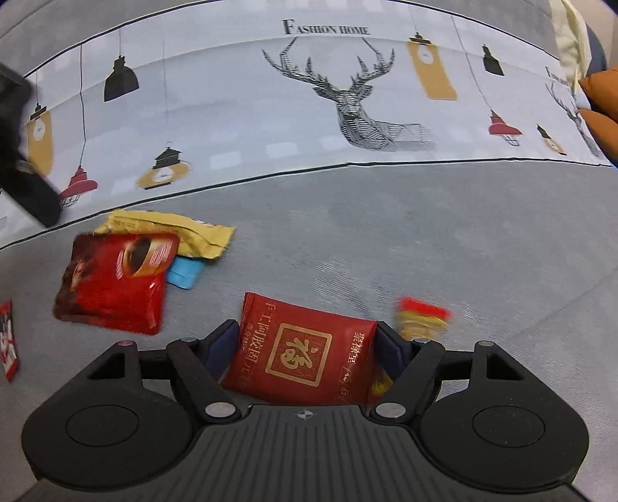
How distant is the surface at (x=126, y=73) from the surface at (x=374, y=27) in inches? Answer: 14.2 inches
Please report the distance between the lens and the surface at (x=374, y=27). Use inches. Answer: 12.6 inches
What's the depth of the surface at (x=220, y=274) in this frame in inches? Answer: 7.4 inches
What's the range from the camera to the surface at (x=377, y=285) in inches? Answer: 7.1 inches
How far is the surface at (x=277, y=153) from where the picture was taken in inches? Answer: 11.4 inches
